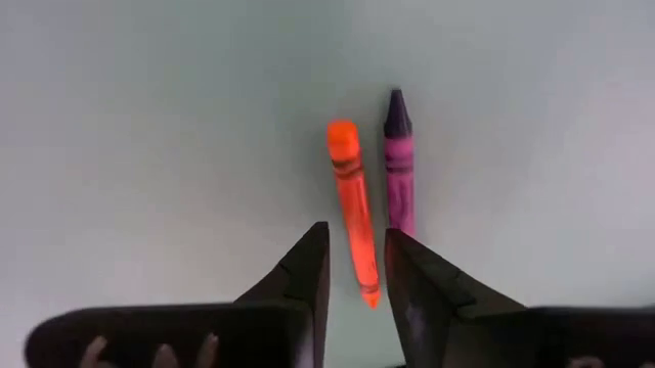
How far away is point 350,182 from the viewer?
0.350 feet

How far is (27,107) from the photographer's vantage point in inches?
3.36

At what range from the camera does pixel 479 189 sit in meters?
0.123

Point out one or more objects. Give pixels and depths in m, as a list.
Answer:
- orange crayon (351,194): 0.109 m
- purple crayon (398,168): 0.109 m

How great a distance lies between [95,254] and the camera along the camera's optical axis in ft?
0.394

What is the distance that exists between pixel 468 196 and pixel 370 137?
1.87 inches

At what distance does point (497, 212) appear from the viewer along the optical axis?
0.428 feet

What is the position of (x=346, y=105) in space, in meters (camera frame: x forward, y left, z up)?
(0.098, -0.004, 0.024)

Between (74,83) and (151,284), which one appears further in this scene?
(151,284)

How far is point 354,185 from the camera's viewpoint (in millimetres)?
107

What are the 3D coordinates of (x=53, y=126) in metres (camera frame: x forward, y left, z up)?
(0.089, 0.076, 0.017)

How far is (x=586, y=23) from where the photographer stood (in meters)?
0.090

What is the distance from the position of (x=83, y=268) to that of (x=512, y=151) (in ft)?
0.536

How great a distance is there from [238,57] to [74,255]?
0.319 ft

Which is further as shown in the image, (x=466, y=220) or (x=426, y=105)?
(x=466, y=220)

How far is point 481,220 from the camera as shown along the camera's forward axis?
13.2 cm

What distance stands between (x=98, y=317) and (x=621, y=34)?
13.5 cm
